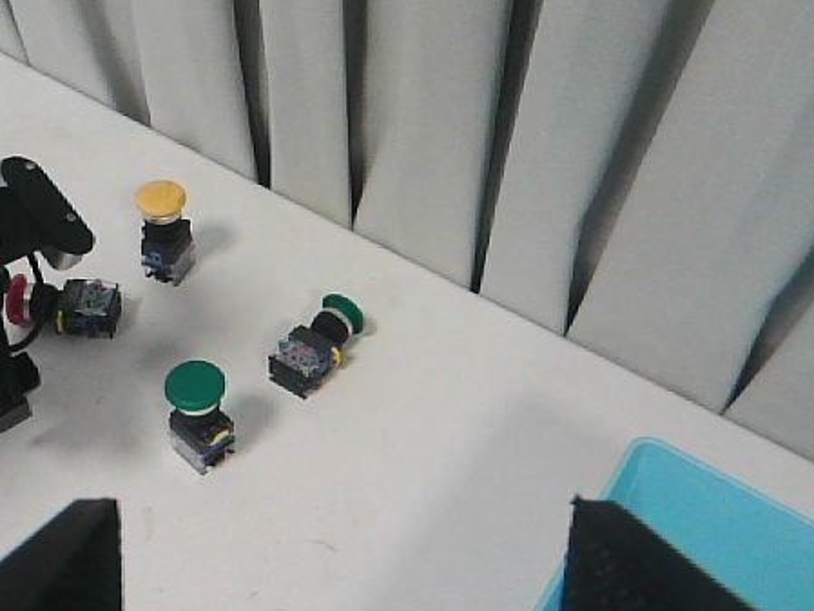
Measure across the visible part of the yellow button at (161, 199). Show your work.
Actual size ~ 3.7 cm
Endpoints: (135, 199), (185, 199)
Size in pixels = 185 - 135 = 50 px
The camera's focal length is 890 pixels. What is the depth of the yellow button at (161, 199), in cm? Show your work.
Depth = focal length * actual size / size in pixels = 890 * 3.7 / 50 = 65.9 cm
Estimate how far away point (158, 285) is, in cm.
71.4
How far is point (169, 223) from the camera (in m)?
0.674
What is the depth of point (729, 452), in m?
0.632
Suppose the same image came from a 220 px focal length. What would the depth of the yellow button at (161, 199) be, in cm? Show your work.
Depth = focal length * actual size / size in pixels = 220 * 3.7 / 50 = 16.3 cm
